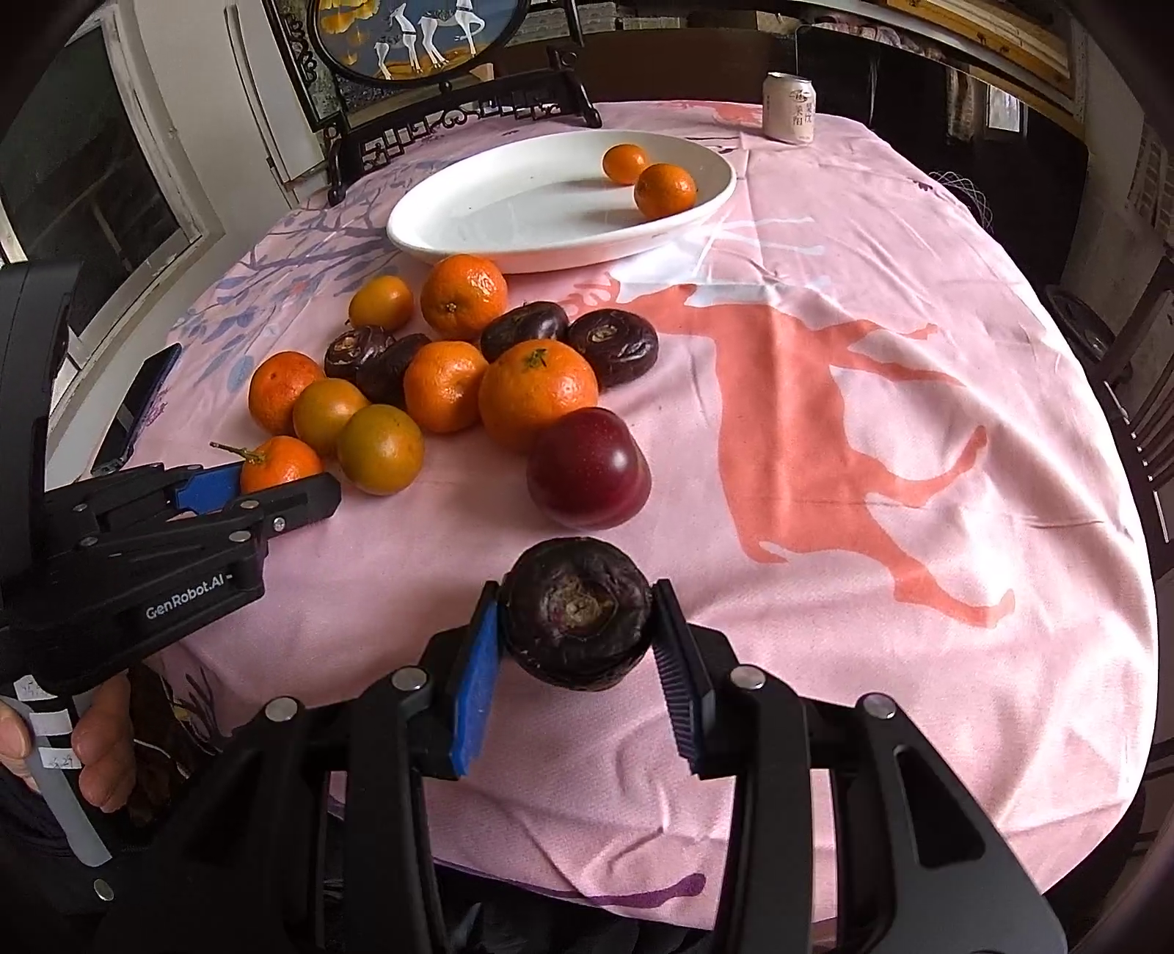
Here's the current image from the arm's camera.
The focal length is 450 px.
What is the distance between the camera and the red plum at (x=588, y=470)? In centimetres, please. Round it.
13 cm.
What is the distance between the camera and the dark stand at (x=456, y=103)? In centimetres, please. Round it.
46 cm.
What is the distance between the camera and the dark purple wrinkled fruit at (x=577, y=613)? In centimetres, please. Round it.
10 cm.
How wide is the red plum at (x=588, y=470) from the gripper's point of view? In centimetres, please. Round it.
4 cm.
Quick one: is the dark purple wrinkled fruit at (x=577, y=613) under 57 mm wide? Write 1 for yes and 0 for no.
1
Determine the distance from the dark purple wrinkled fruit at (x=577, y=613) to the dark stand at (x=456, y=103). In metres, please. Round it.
0.69 m.
